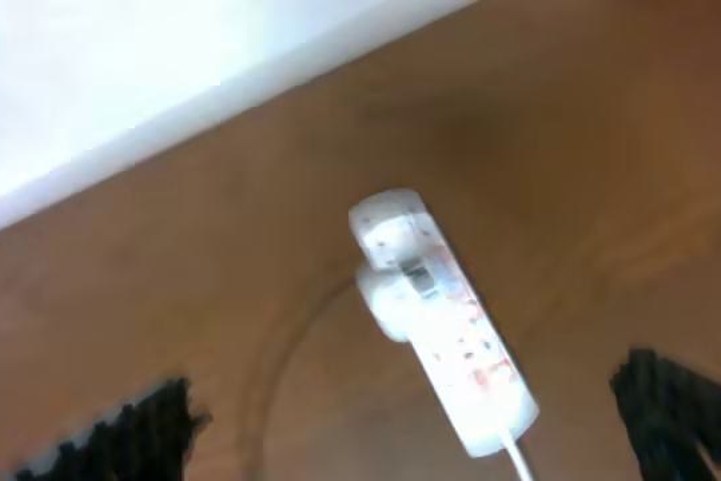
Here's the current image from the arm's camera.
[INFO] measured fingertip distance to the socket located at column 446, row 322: 269 mm
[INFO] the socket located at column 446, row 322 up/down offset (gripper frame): 140 mm down
